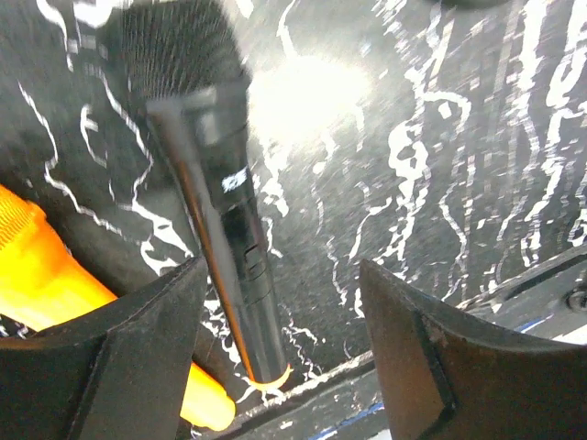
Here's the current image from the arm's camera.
More than 54 centimeters between the camera and pixel [522, 274]? Return a boolean.
Answer: false
Say the depth of pixel [138, 351].
Answer: approximately 8.3 centimeters
Please tell me whether pixel [24, 71] or pixel [557, 222] is farther from the camera.
Answer: pixel [557, 222]
Which one is less deep in the scene, pixel [119, 184] or pixel [547, 221]?
Answer: pixel [119, 184]
From this vantage point, how far off is pixel [430, 71]?
Answer: approximately 21.2 centimeters
how far pixel [522, 274] from pixel [430, 71]
Answer: approximately 25.1 centimeters
